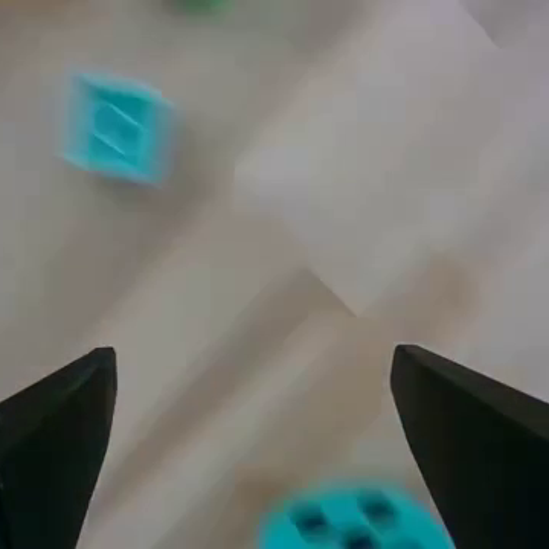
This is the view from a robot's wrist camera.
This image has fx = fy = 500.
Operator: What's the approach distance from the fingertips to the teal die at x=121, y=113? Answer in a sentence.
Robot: The forward offset of the teal die at x=121, y=113 from the gripper's fingertips along the gripper's axis is 10 cm.
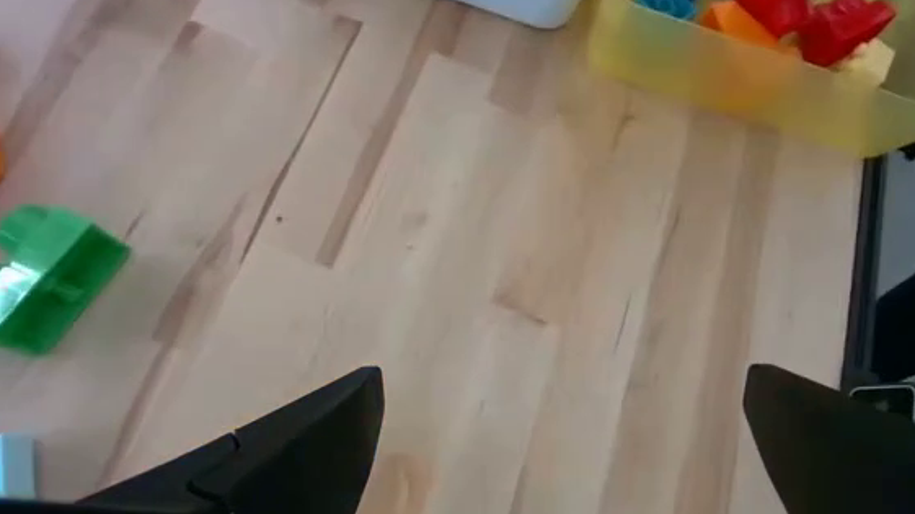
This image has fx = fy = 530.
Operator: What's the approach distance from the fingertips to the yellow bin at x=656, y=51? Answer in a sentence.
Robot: The forward offset of the yellow bin at x=656, y=51 from the gripper's fingertips along the gripper's axis is 27 cm.
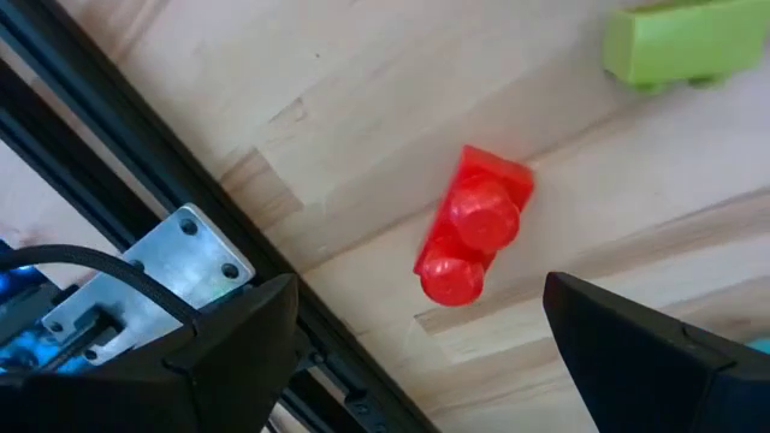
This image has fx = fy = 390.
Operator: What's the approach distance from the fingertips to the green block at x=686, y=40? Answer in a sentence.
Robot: The forward offset of the green block at x=686, y=40 from the gripper's fingertips along the gripper's axis is 2 cm.
